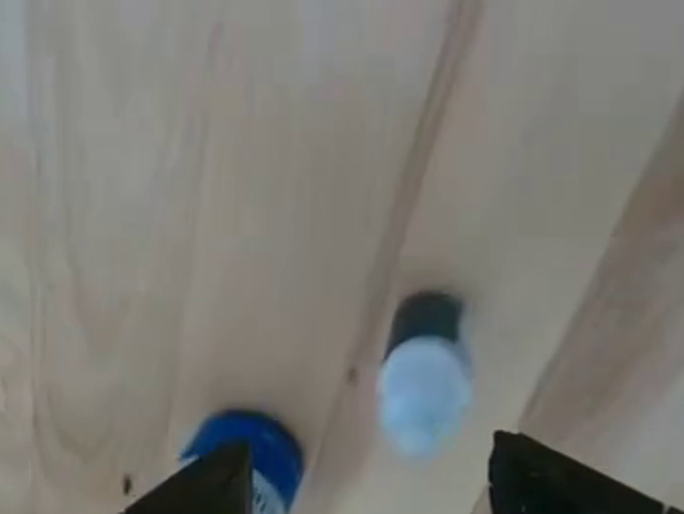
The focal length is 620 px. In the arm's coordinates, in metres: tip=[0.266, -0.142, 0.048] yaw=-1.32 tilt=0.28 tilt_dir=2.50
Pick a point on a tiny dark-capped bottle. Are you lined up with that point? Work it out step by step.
Tiny dark-capped bottle: pixel (421, 371)
Where the gripper would land: (390, 345)
Error right in the image: about 0.008 m
Error up in the image: about -0.003 m
Image right, in the arm's axes = (cos(yaw), sin(yaw)) = (cos(-1.32), sin(-1.32)) = (0.248, -0.969)
Image up, in the arm's axes = (-sin(yaw), cos(yaw)) = (0.969, 0.248)
Move = error right * image right + error up * image up = 0.008 * (0.248, -0.969) + (-0.003) * (0.969, 0.248) = (-0.001, -0.008) m
Target = tip + move = (0.266, -0.142) + (-0.001, -0.008) = (0.265, -0.150) m
Length of the move = sqrt((-0.001)^2 + (-0.008)^2) = 0.008 m
Lined up (within 0.02 m)? 0.008 < 0.02, so yes
